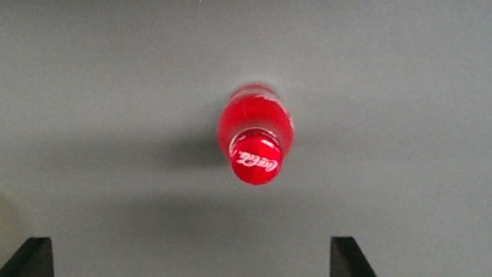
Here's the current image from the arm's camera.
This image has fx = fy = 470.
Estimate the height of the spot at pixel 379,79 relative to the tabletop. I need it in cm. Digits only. 0.0
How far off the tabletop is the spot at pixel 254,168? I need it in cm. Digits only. 18.3
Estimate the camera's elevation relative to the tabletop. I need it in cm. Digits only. 41.6
